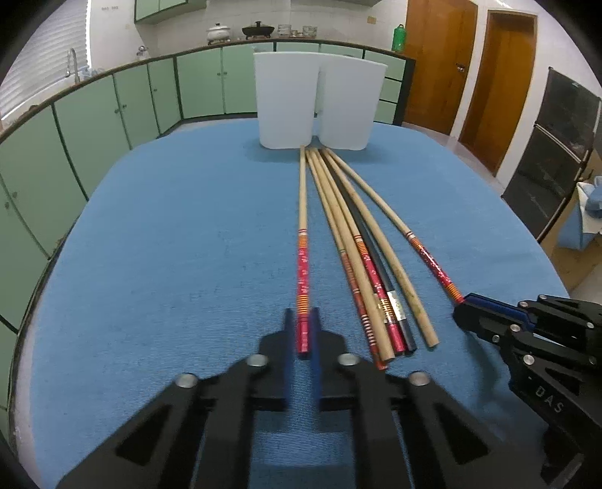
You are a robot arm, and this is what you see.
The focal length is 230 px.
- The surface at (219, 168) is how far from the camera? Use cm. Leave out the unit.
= 22.9
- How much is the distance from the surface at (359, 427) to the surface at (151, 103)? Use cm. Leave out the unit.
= 211.1
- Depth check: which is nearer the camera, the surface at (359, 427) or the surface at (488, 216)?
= surface at (359, 427)
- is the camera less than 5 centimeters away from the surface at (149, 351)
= no
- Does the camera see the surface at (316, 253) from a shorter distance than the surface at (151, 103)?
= yes
